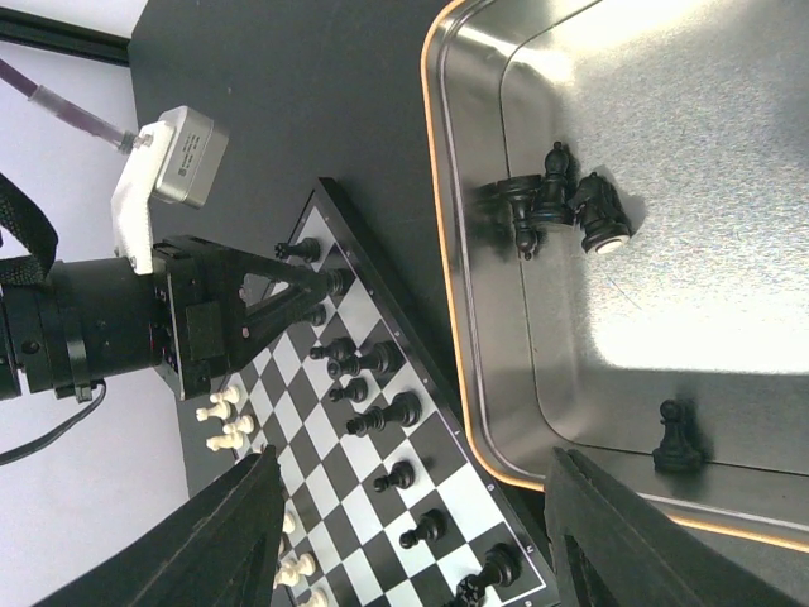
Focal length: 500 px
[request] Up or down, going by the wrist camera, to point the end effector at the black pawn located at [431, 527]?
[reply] Down
